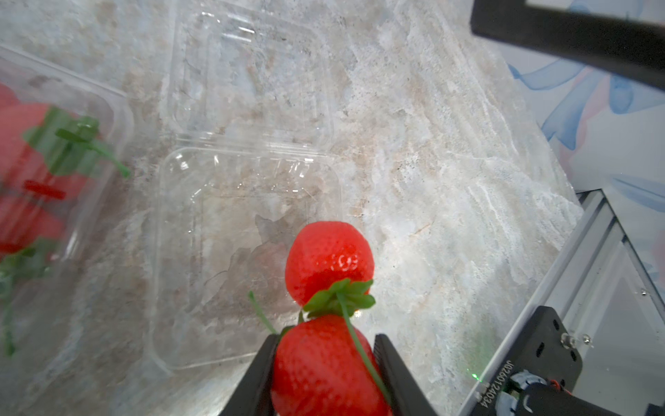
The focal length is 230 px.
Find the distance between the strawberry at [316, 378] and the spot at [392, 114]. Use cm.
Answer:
21.2
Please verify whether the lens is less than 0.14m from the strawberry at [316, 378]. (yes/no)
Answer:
Yes.
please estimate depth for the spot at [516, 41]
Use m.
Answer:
0.081
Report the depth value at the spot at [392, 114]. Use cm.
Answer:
22.0
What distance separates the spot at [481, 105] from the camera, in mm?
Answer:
273
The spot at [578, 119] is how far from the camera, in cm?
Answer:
31.2
